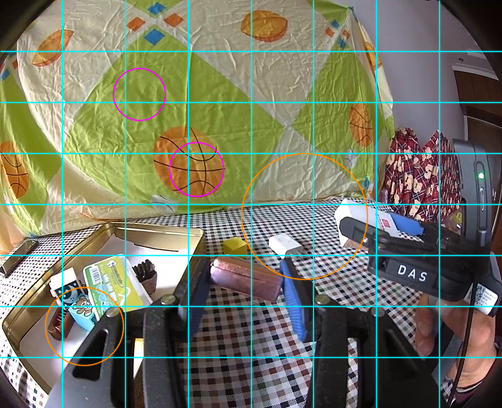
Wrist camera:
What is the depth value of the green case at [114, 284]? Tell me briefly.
Approximately 13.1 centimetres.
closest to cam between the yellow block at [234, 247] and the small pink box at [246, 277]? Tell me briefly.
The small pink box, I think.
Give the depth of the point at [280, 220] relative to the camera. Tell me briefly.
42.8 centimetres or so.
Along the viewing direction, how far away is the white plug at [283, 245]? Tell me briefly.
Depth: 29.8 centimetres.
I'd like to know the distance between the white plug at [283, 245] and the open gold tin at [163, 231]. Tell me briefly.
Straight line: 19.3 centimetres.
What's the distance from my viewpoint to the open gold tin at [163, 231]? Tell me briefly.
The depth is 28.6 centimetres.
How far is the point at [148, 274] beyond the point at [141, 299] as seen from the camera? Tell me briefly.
The point at [148, 274] is farther by 5.5 centimetres.
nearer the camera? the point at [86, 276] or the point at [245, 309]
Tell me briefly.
The point at [86, 276] is the nearer one.
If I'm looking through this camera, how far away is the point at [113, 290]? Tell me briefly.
Roughly 12.5 centimetres.
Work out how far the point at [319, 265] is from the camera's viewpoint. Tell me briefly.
Approximately 27.7 centimetres.
